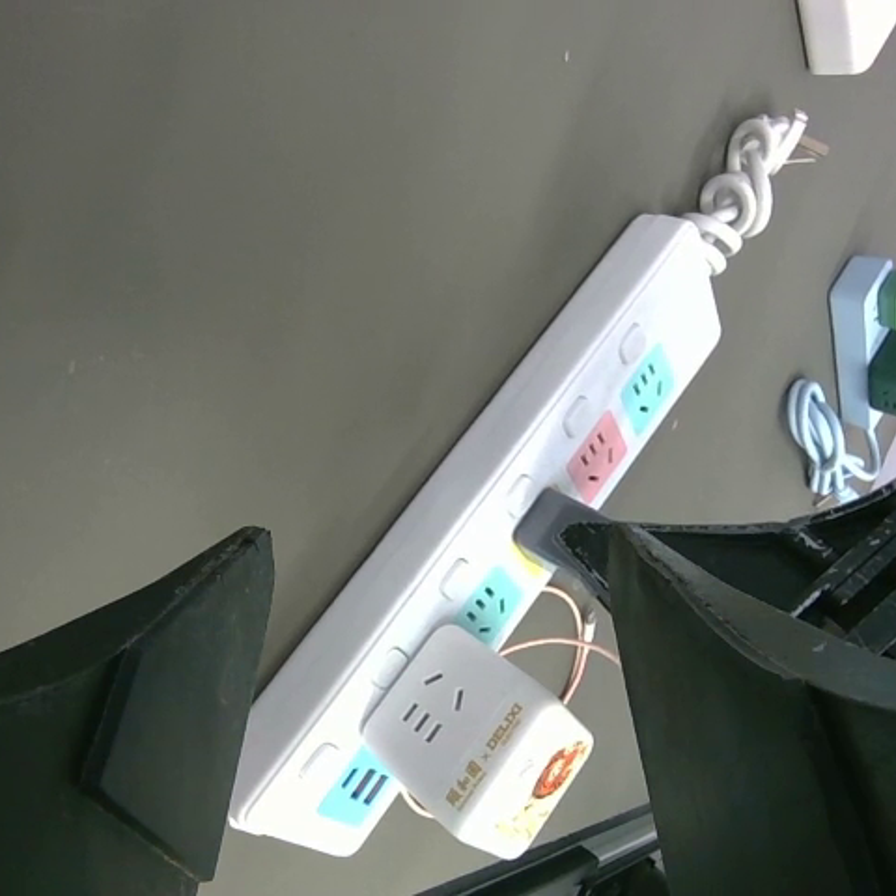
1. Compute the depth of the plug at (475, 738) in camera coordinates.
(a) 70.3 centimeters (b) 34.6 centimeters (c) 49.3 centimeters (d) 24.3 centimeters
d
2. Does a 20 centimeters opening suffice to grasp the plug at (475, 738) across its width?
(a) Yes (b) No
a
